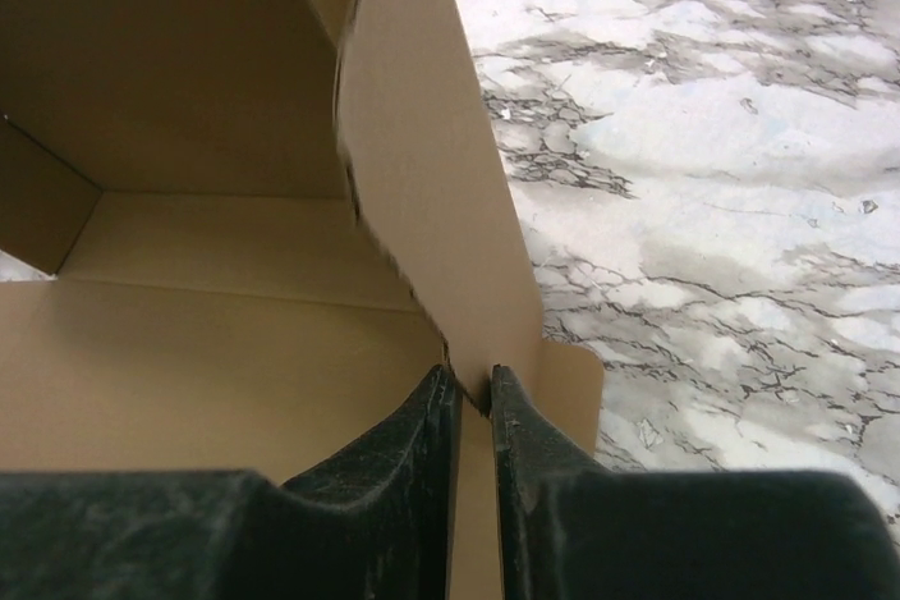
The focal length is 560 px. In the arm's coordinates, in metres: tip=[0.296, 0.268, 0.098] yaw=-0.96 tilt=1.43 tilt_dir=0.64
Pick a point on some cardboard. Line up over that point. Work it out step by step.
Cardboard: at (184, 131)
Where the gripper would land: (474, 378)
Gap right in the image ≈ -0.132 m
Gap up in the image ≈ 0.129 m
Image right, in the arm's axes = (cos(yaw), sin(yaw)) = (cos(-0.96), sin(-0.96)) = (0.574, -0.819)
Image up, in the arm's axes = (-sin(yaw), cos(yaw)) = (0.819, 0.574)
Move = gap right * image right + gap up * image up = -0.132 * (0.574, -0.819) + 0.129 * (0.819, 0.574) = (0.030, 0.182) m
New position = tip + move = (0.296, 0.268) + (0.030, 0.182) = (0.326, 0.450) m
Length of the move = sqrt(0.030^2 + 0.182^2) = 0.184 m
Already lined up (within 0.02 m)? 0.184 >= 0.02, so no
